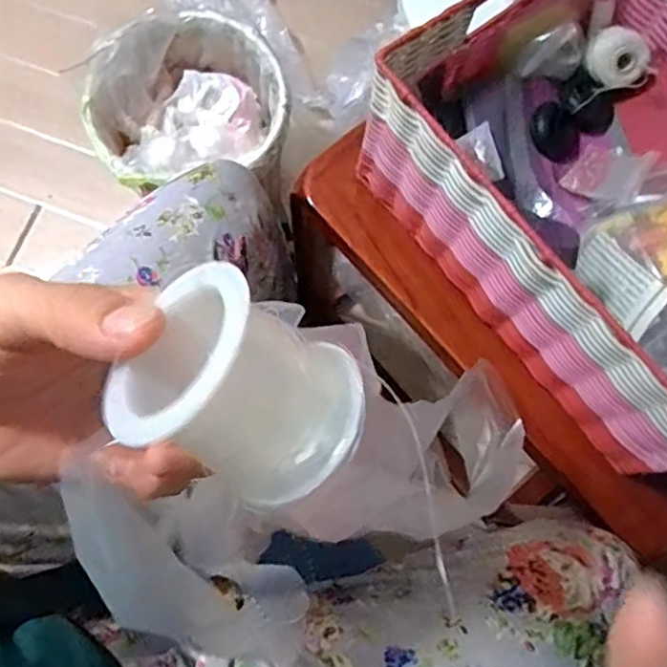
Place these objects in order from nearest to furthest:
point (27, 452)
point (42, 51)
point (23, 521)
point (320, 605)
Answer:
point (27, 452) → point (23, 521) → point (320, 605) → point (42, 51)

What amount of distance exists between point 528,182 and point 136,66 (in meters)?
0.55

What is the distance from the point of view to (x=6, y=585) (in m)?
0.39

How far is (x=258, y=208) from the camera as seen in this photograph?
1.728 ft

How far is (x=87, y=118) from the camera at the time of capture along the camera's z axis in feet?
2.60

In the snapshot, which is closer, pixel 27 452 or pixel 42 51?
pixel 27 452

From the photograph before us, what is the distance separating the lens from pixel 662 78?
1.821 ft

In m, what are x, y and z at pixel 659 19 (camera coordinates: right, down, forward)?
(0.268, -0.257, 0.535)

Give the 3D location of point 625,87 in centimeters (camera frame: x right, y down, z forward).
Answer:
(24.3, -20.5, 54.3)

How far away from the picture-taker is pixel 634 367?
40.2cm

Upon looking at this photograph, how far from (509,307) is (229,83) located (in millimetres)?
586

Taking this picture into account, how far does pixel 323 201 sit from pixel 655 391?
326 mm

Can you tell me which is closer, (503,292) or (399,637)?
(399,637)

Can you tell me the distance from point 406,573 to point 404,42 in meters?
0.37

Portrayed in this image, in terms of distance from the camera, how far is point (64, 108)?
44.26 inches

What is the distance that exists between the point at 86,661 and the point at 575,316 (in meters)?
0.36

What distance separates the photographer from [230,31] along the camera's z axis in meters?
0.85

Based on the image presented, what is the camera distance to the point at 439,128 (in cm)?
41.3

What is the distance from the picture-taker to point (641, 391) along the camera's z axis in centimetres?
41.3

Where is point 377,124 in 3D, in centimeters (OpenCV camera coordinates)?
(3.4, -15.9, 49.3)

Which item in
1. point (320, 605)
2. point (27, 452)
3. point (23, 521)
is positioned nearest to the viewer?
point (27, 452)

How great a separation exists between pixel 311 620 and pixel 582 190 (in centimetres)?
40.0

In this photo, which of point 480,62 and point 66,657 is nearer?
point 66,657
